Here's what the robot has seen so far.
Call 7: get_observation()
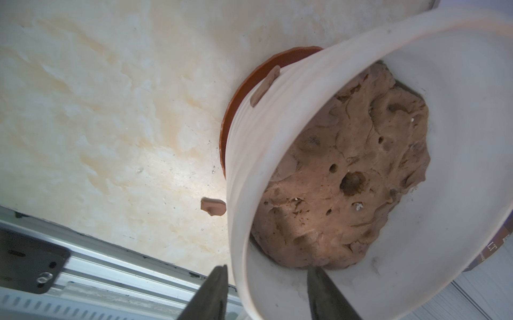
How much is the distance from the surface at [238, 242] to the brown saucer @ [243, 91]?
6.7 inches or so.
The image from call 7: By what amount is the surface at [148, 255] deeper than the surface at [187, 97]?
The surface at [148, 255] sits 2.7 inches further back.
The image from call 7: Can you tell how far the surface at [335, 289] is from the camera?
Depth: 2.9 inches.
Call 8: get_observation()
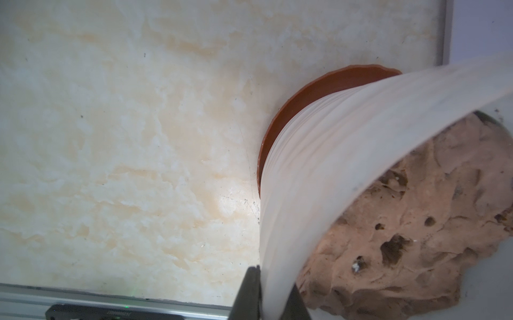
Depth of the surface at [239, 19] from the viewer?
The camera is 6.8 inches from the surface at [239, 19].
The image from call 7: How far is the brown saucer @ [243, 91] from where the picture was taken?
I'd estimate 7.9 inches.
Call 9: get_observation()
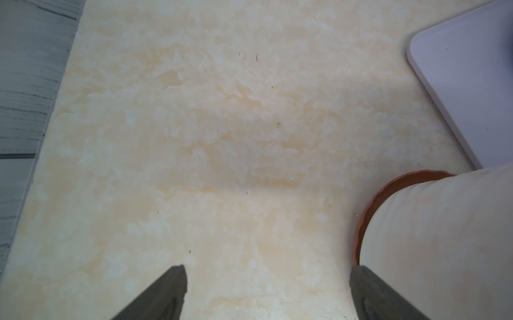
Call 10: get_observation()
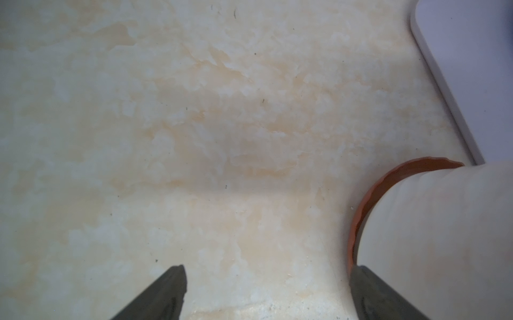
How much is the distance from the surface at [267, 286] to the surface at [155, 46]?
Roughly 10.5 inches.
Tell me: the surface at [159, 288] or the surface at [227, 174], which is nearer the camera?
Going with the surface at [159, 288].
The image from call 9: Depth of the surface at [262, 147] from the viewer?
Approximately 9.6 inches.
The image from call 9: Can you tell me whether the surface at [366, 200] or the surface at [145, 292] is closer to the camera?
Pretty sure it's the surface at [145, 292].
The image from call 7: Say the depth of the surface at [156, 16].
The depth is 6.7 inches.
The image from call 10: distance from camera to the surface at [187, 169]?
7.3 inches from the camera.
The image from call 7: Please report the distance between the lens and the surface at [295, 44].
8.3 inches.
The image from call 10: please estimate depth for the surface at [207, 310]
Close to 7.0 inches.
